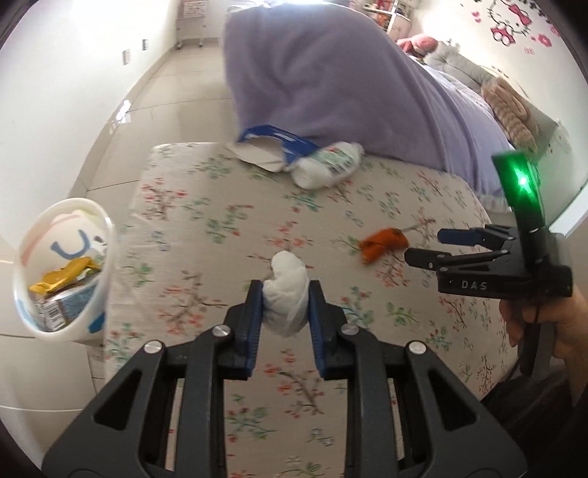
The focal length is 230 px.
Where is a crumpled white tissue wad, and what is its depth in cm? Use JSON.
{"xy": [284, 290], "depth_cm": 10.6}
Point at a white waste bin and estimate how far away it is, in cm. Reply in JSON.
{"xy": [99, 235], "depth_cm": 22.8}
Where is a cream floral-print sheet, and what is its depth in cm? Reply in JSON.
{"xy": [206, 235], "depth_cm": 20.2}
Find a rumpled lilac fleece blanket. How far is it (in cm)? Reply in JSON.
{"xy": [330, 81], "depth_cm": 25.0}
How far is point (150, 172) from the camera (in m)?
0.228
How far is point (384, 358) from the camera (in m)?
0.063
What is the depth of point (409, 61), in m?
0.248
